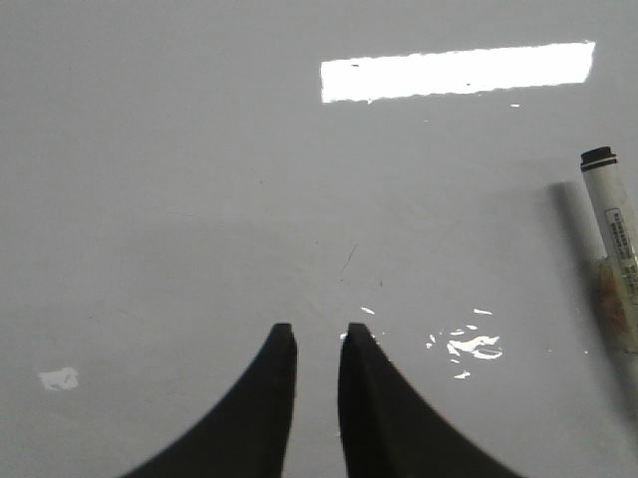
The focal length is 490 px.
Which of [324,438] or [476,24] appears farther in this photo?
[476,24]

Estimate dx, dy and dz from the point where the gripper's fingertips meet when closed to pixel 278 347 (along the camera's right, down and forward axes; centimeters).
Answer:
(-0.8, -0.8, -1.9)

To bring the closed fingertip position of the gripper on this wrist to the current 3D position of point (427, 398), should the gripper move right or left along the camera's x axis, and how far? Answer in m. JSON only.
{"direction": "right", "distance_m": 0.054}

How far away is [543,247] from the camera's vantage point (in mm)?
254

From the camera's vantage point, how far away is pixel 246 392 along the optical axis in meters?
0.081

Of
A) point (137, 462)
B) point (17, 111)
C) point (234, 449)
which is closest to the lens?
point (234, 449)

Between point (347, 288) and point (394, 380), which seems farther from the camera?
point (347, 288)

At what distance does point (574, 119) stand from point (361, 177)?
11.8 centimetres

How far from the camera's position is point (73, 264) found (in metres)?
0.250

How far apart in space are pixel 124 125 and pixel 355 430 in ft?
0.721

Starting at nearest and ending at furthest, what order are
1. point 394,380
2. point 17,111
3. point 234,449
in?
1. point 234,449
2. point 394,380
3. point 17,111

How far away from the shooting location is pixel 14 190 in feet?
0.835

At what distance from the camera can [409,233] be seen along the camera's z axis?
0.835 ft

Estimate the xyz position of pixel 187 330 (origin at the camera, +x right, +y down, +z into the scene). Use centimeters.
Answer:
(-6.6, 5.6, 24.7)

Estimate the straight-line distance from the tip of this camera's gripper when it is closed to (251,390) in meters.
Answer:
0.036

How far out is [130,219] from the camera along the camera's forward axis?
253mm

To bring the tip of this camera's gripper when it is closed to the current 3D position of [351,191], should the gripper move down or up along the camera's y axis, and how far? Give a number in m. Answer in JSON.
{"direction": "up", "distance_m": 0.048}

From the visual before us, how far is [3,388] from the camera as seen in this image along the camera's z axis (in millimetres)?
242

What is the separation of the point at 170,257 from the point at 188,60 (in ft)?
0.348

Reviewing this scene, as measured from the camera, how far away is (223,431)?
70 millimetres

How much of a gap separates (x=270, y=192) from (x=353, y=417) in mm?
174

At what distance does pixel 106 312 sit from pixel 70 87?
0.394ft

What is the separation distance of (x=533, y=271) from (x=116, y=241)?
0.213 m

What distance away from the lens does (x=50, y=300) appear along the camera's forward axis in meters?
0.248

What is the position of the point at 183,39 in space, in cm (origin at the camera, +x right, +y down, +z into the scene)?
(-7.3, -9.7, 26.7)

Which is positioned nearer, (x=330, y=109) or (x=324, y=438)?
(x=324, y=438)

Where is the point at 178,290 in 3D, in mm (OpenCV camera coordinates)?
(-71, 36, 250)
